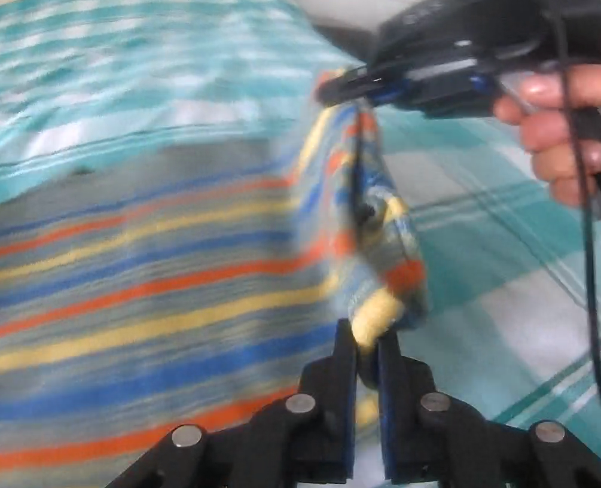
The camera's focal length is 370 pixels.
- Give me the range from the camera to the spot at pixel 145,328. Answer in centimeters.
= 18.7
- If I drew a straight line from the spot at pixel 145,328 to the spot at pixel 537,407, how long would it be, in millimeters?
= 221
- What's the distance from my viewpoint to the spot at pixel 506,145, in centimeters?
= 38.4
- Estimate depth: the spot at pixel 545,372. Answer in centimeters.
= 17.7
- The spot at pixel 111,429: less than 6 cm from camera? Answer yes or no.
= No
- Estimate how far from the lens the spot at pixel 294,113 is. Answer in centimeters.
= 42.9
